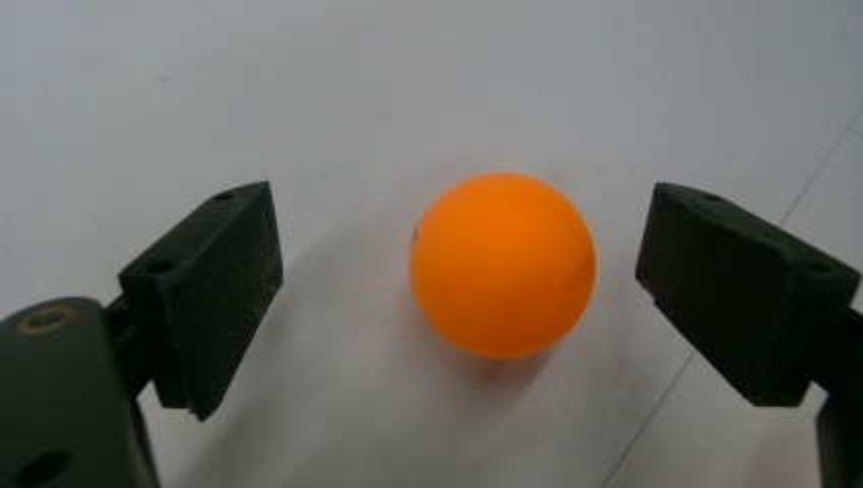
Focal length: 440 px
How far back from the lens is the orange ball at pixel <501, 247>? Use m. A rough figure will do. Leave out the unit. 0.08
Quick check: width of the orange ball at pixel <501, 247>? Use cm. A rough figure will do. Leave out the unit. 4
